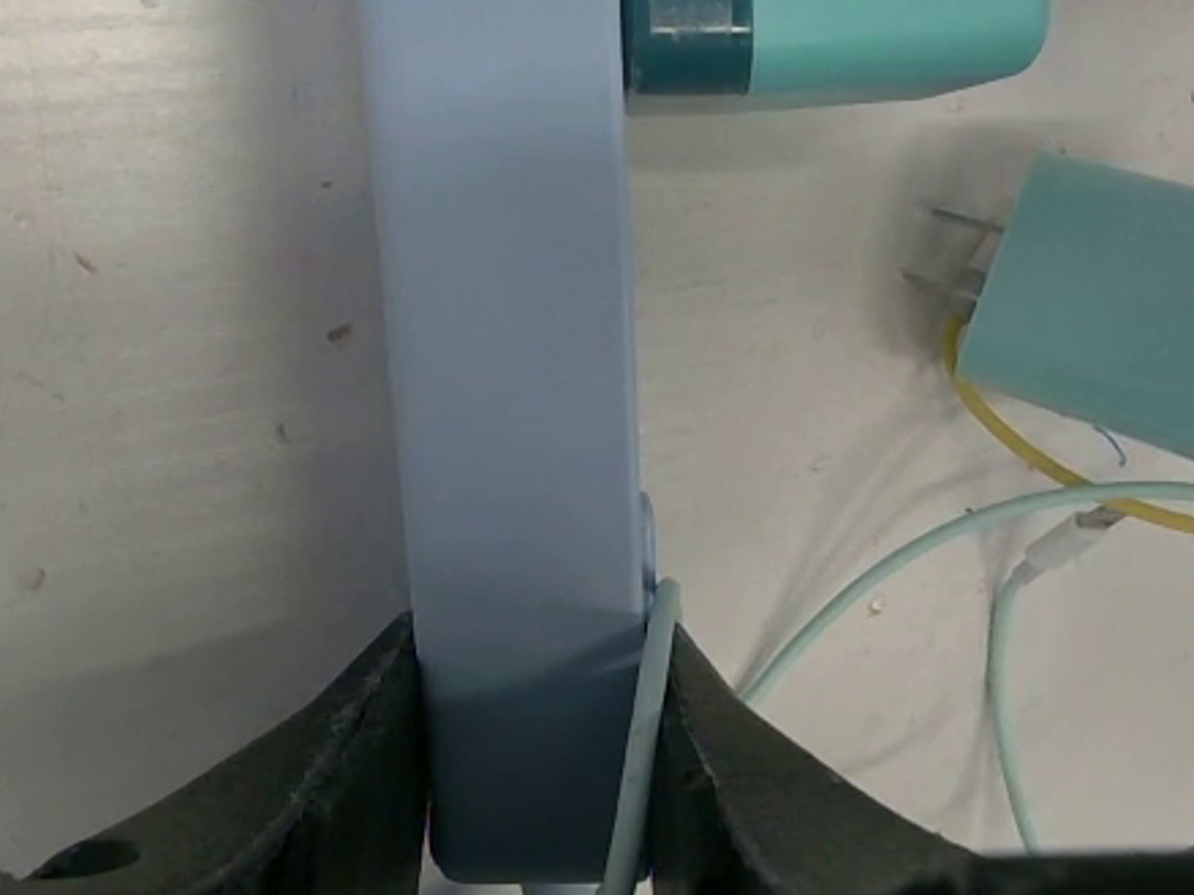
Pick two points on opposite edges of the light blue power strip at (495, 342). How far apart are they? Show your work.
True span ≈ 2.6 cm
Edge pixels: (389, 350), (633, 333)
Span in pixels = √((633 − 389)² + (350 − 333)²) = 245 px
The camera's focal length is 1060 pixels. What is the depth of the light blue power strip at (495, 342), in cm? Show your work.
Depth = focal length × true span ÷ span in pixels = 1060 × 2.6 ÷ 245 = 11.2 cm
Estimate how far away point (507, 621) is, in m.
0.121
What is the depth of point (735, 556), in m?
0.192
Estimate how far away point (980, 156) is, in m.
0.205
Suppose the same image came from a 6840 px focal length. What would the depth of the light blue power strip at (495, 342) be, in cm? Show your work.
Depth = focal length × true span ÷ span in pixels = 6840 × 2.6 ÷ 245 = 72.6 cm
